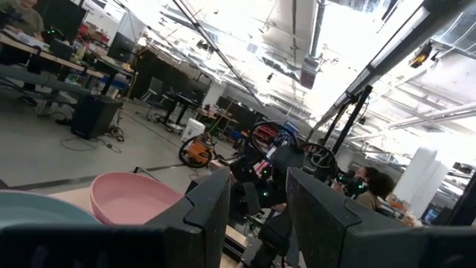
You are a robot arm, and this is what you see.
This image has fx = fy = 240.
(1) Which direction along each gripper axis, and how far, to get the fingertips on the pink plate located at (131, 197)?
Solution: Left: 8.6 inches; down: 8.3 inches; forward: 11.5 inches
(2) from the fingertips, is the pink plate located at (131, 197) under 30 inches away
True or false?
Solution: True
